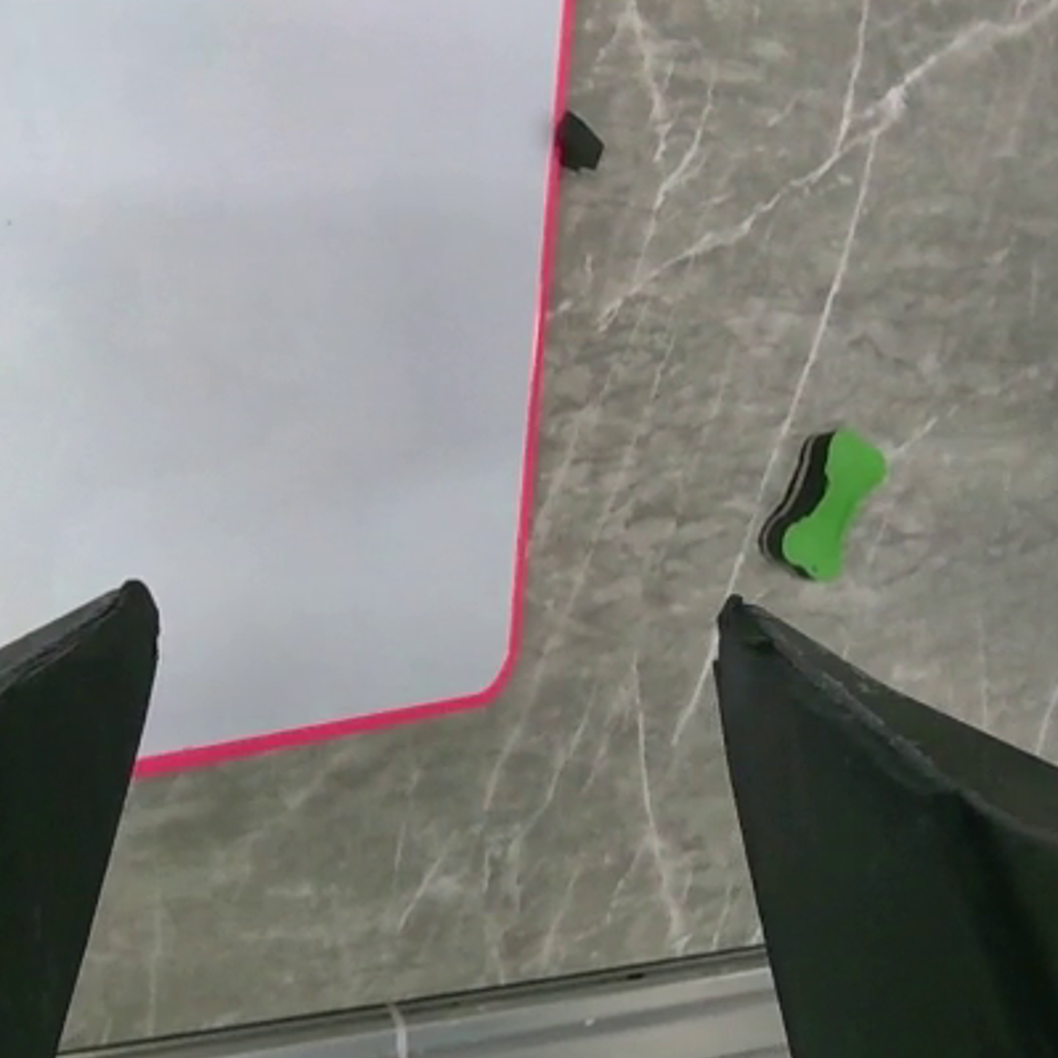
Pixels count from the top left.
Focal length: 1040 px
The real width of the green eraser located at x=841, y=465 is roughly 3.4 cm.
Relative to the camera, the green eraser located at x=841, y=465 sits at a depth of 51.0 cm.
